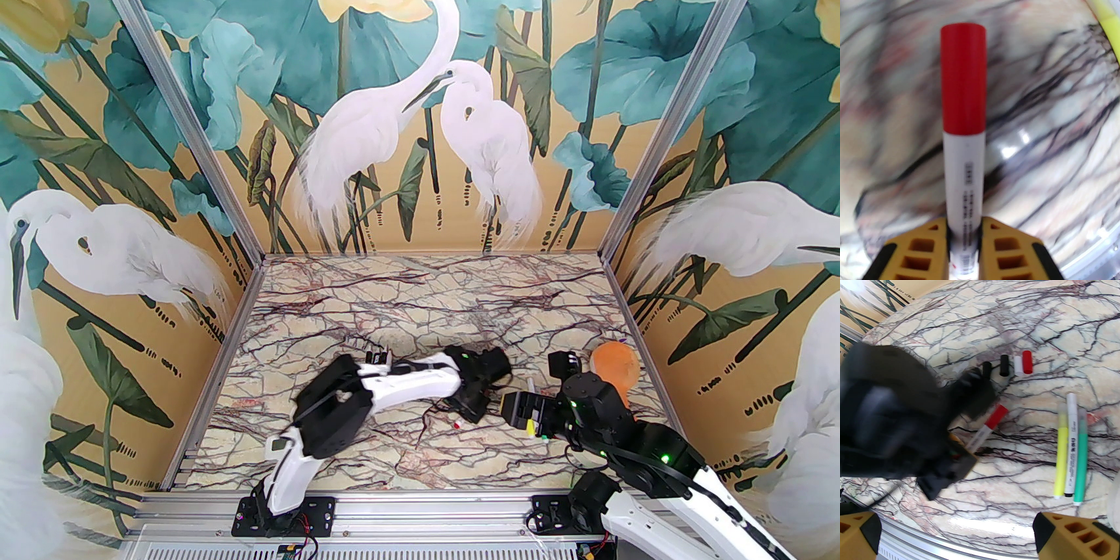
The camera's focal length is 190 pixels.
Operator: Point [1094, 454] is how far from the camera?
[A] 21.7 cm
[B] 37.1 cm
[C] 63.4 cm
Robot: A
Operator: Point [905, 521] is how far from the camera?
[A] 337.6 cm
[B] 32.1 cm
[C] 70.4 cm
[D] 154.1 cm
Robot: B
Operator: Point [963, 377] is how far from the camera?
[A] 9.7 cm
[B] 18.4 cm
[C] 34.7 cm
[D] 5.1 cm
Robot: B
